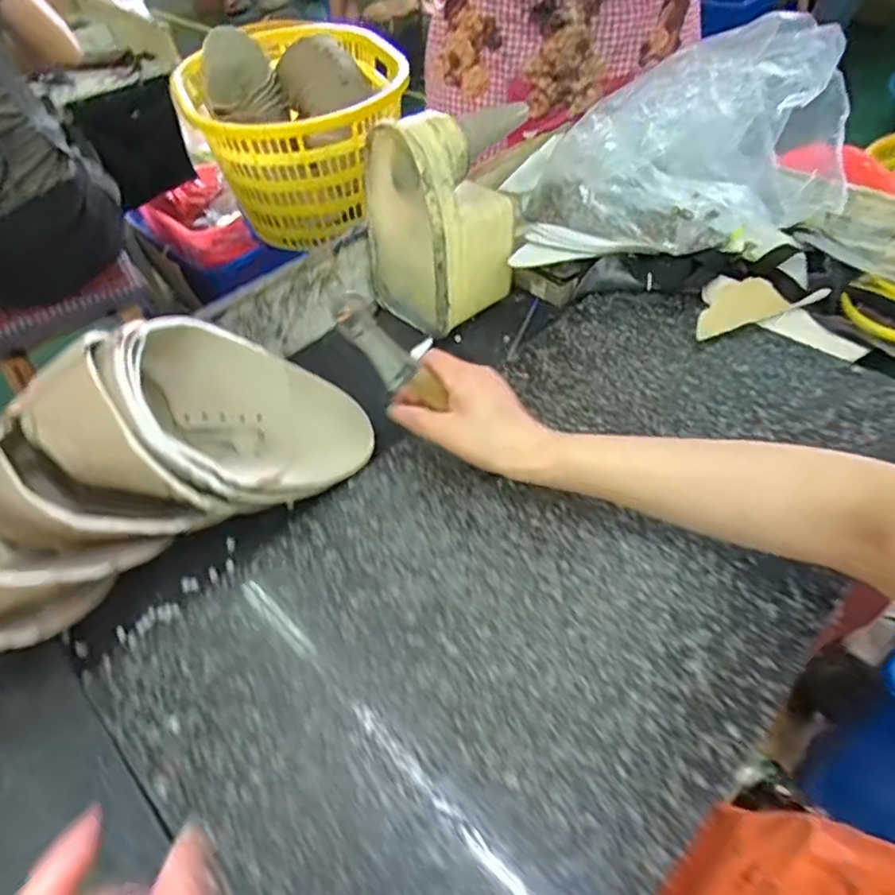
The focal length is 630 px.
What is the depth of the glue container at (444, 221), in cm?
65.6
